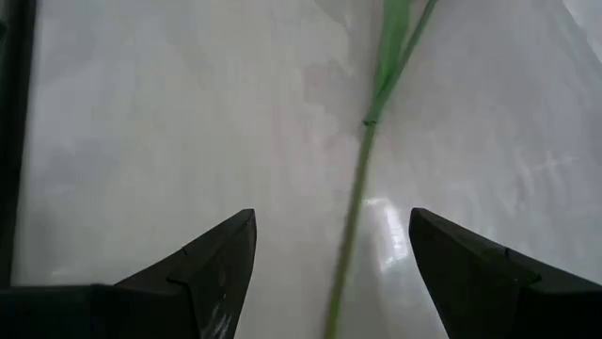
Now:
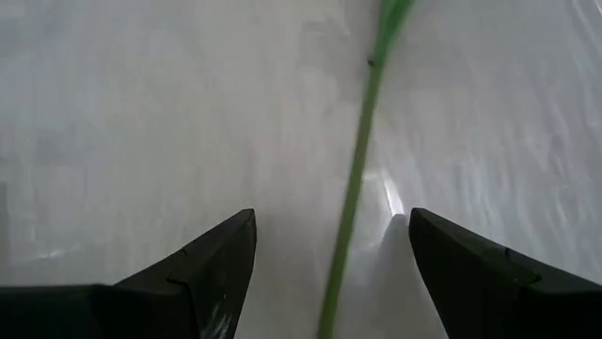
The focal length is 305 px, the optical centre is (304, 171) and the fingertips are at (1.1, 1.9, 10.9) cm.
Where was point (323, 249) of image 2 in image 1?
[325, 263]
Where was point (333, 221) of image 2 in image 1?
[333, 242]
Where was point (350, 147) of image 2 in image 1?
[350, 176]
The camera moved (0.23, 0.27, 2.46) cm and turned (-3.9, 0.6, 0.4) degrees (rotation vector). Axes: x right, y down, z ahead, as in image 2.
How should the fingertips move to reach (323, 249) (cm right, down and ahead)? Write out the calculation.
Match in image 1: (325, 263)
Lens distortion: small
Corrected for the turn = (325, 263) rotated by (3.9, -0.6, -0.4) degrees = (322, 241)
Parallax in y = 241 − 249 = -8 px, too small to triangulate
Estimated depth ≈ 11.6 cm
Right of the camera = (x − centre x) × depth / focal length = (323 − 304) × 11.6 / 305 = 0.7 cm
Down from the camera = (y − centre y) × depth / focal length = (249 − 171) × 11.6 / 305 = 3.0 cm
From the fingertips = (right, down, depth) − fingertips = (0.7, 3.0, 11.6) − (1.1, 1.9, 10.9) = (-0.4, 1.1, 0.7) cm
Between the fingers? maybe
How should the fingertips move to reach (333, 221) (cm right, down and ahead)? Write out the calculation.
Match in image 1: (333, 242)
Lens distortion: small
Corrected for the turn = (333, 242) rotated by (3.9, -0.6, -0.4) degrees = (330, 220)
Parallax in x = 330 − 333 = -3 px, too small to triangulate
Estimated depth ≈ 11.9 cm
Right of the camera = (x − centre x) × depth / focal length = (333 − 304) × 11.9 / 305 = 1.1 cm
Down from the camera = (y − centre y) × depth / focal length = (221 − 171) × 11.9 / 305 = 2.0 cm
From the fingertips = (right, down, depth) − fingertips = (1.1, 2.0, 11.9) − (1.1, 1.9, 10.9) = (0.0, 0.1, 1.0) cm
Between the fingers? maybe
